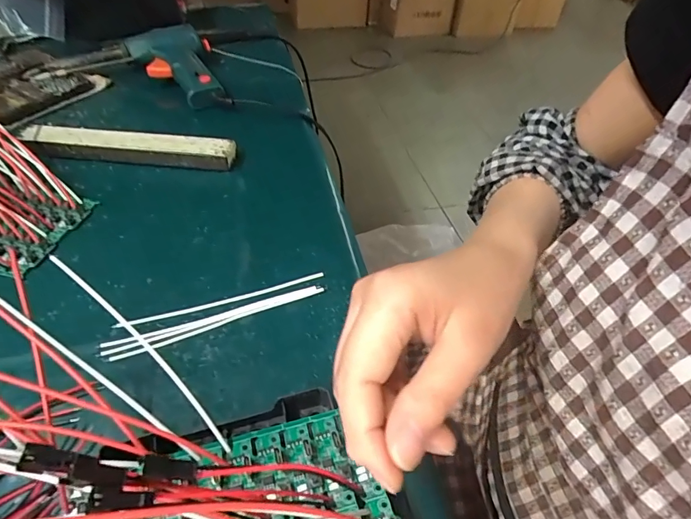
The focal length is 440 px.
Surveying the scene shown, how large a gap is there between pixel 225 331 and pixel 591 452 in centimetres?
21.7

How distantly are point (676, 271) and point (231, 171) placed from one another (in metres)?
0.34

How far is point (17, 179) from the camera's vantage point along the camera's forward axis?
14.41 inches

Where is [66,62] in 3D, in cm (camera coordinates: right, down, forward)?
(-31.6, -22.2, 49.4)

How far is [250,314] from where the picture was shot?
0.30m

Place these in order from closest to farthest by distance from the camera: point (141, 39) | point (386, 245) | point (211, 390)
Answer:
point (211, 390)
point (141, 39)
point (386, 245)

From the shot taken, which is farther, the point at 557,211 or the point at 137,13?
the point at 137,13

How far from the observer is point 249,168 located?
1.327 feet

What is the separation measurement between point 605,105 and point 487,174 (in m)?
0.09

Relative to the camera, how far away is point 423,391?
178 millimetres

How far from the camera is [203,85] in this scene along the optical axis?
478 millimetres

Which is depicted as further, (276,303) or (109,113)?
(109,113)

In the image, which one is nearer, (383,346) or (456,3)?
(383,346)

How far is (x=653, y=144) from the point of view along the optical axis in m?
0.20

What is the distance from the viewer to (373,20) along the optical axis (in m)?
2.58

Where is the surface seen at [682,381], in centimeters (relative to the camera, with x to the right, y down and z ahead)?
(13.2, 4.8, 17.1)

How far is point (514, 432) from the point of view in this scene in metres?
0.30

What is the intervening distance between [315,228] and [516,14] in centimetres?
257.1

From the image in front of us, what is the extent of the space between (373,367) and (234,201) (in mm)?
250

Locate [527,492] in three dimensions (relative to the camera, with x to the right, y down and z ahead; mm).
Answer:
(113, 144, 269)

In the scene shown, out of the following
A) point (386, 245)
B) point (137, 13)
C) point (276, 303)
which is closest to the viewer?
point (276, 303)

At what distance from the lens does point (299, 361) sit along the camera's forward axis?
10.69 inches

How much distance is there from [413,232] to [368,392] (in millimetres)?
1009
